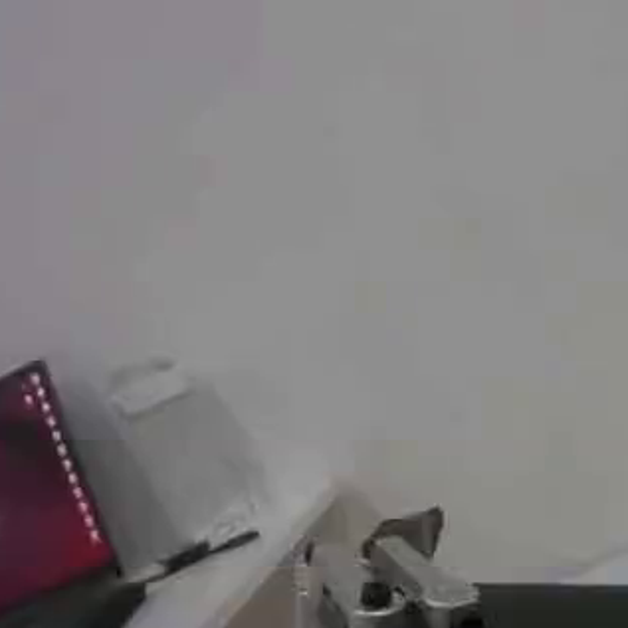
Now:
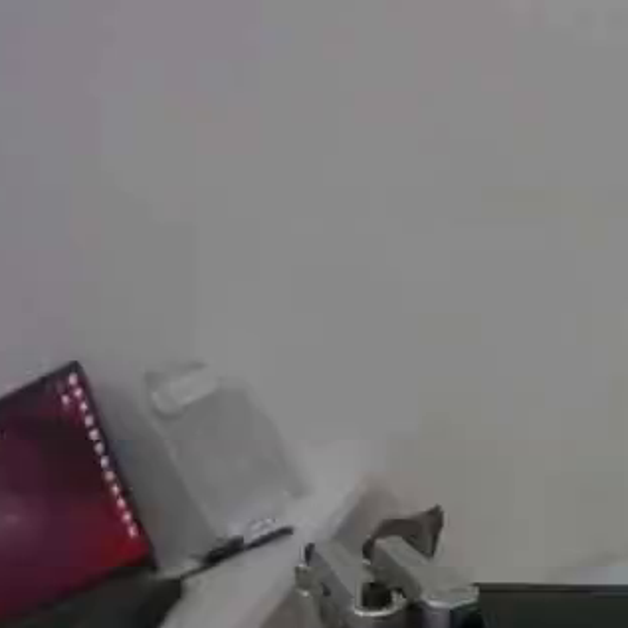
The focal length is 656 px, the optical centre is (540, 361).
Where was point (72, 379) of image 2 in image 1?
[35, 378]
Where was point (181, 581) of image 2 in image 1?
[144, 586]
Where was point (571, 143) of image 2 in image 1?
[548, 144]
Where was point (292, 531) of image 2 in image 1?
[258, 536]
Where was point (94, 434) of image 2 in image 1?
[57, 435]
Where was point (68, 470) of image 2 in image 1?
[30, 472]
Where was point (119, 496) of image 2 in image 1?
[82, 499]
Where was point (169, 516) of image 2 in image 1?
[135, 519]
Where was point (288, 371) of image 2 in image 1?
[259, 372]
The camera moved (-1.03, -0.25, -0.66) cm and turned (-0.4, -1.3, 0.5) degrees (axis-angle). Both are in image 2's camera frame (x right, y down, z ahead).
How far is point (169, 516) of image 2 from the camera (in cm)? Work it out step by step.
Match in image 1: (135, 519)
Lens distortion: small
With the camera's turn undone = (135, 519) rotated by (0.4, 1.3, -0.5) degrees = (157, 515)
Shift in x = 157 − 169 = -12 px
Pixels from centre = 157 − 540 = -383 px
Depth = (focal length × move right − pixels from centre × move ahead) ÷ shift = (656 × (-1.03) − (-383) × (-0.66)) ÷ (-12) = (-675.68 − 252.78) ÷ (-12) = -928.46 ÷ (-12) = 77.4 cm
